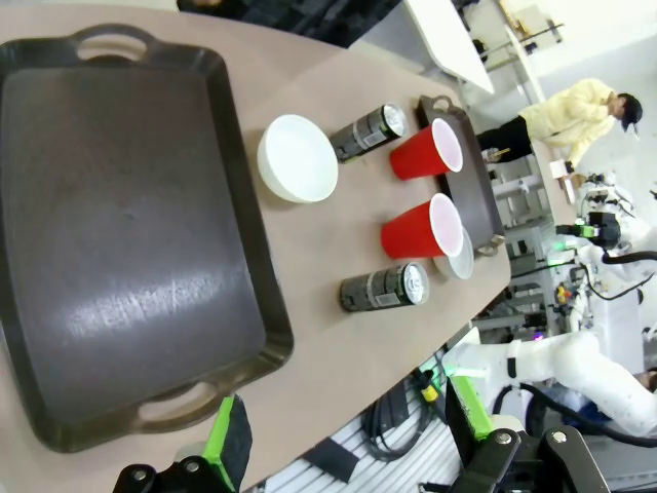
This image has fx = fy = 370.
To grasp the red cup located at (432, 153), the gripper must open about 81 millimeters.
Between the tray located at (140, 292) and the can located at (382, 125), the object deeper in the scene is the can.
